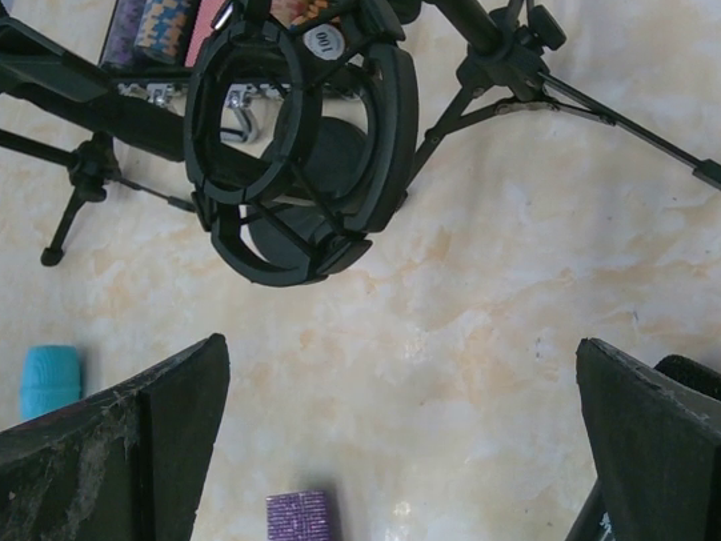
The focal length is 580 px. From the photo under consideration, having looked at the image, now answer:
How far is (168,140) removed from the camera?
0.990 feet

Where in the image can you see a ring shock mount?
(297, 159)

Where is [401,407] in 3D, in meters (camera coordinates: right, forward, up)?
(0.025, 0.336, -0.080)

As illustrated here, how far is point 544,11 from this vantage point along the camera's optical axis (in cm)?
25.7

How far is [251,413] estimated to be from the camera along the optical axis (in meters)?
0.407

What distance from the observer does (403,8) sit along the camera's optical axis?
19.7 centimetres

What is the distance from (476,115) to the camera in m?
0.314

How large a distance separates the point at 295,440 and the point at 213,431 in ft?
0.824

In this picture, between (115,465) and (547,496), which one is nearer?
(115,465)

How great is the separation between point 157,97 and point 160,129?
207 millimetres

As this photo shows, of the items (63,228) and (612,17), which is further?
(63,228)

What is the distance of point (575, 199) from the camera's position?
29.5 centimetres

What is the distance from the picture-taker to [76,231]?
0.585 metres

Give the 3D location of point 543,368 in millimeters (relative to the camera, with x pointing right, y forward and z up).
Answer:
(95, 290, -51)

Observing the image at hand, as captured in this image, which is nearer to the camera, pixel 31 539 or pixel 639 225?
pixel 31 539

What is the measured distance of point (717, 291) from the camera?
24.7cm

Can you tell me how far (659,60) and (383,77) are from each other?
0.203 meters

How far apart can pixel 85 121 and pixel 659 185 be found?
0.273 meters
